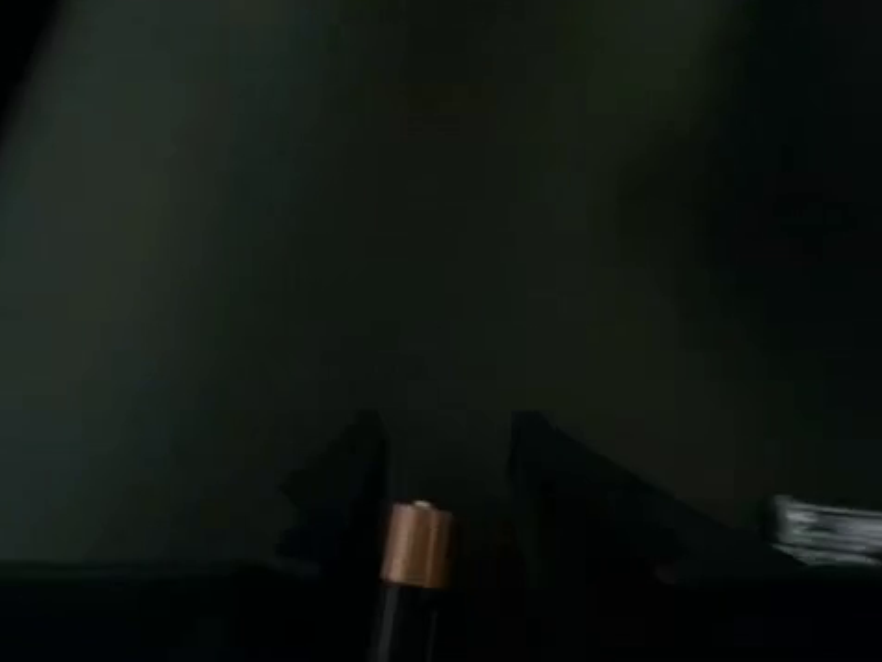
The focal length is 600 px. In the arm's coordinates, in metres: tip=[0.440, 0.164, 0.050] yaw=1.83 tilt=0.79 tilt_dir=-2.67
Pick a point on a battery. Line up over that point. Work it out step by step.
Battery: at (415, 547)
Spot straight below the gripper: (458, 476)
Error right in the image ~ -0.008 m
Error up in the image ~ -0.016 m
Image right, in the arm's axes = (cos(yaw), sin(yaw)) = (cos(1.83), sin(1.83)) = (-0.256, 0.967)
Image up, in the arm's axes = (-sin(yaw), cos(yaw)) = (-0.967, -0.256)
Move = error right * image right + error up * image up = -0.008 * (-0.256, 0.967) + (-0.016) * (-0.967, -0.256) = (0.018, -0.004) m
Target = tip + move = (0.440, 0.164) + (0.018, -0.004) = (0.458, 0.160) m
Distance to move = sqrt(0.018**2 + (-0.004)**2) = 0.018 m
Lined up before the move (within 0.02 m)? 0.018 < 0.02, so yes
